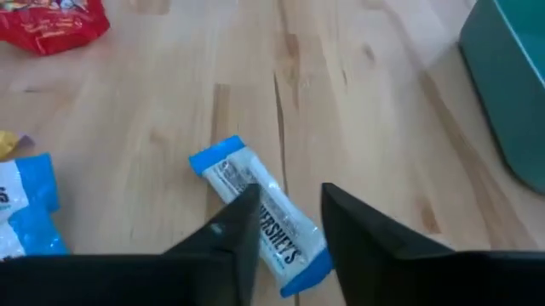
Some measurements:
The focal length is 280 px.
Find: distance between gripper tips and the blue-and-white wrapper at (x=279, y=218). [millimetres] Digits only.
17
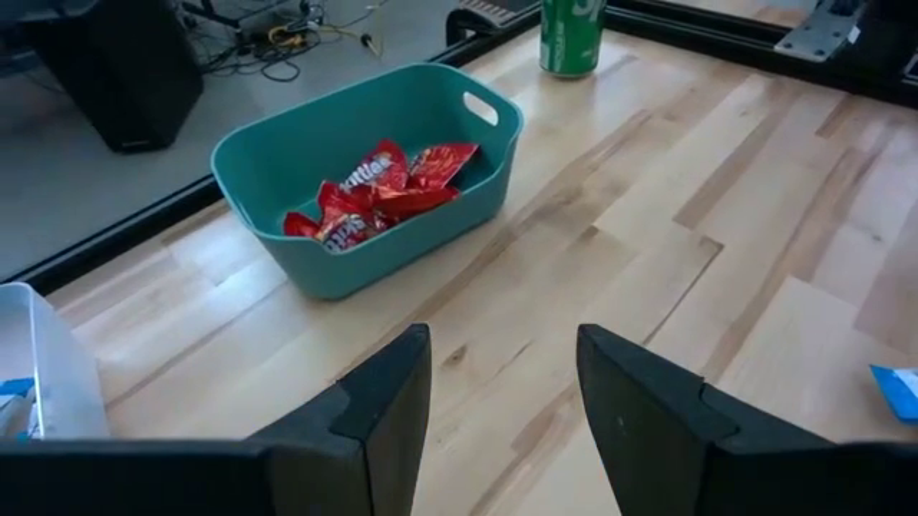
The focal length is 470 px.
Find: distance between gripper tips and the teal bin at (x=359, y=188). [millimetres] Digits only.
280
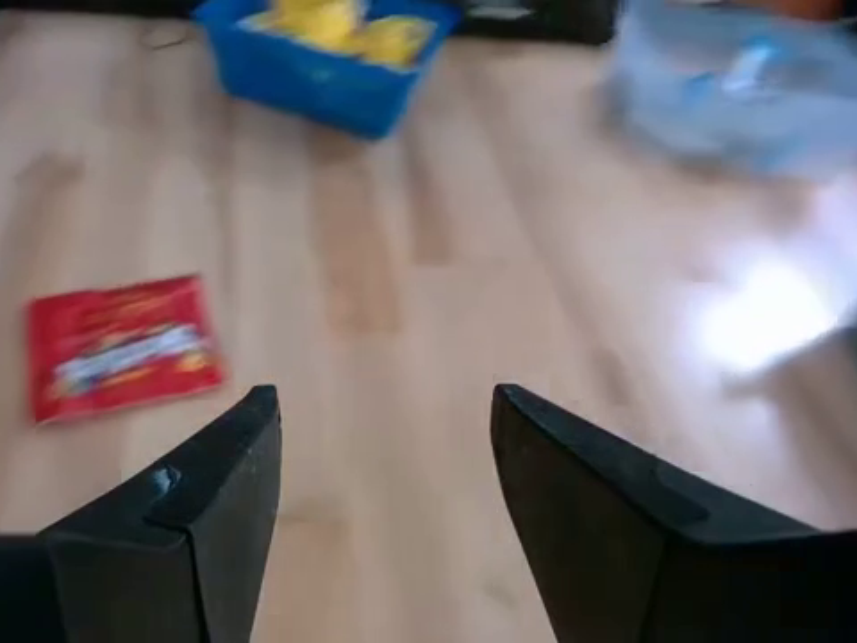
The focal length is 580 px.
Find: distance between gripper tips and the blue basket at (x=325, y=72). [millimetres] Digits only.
319
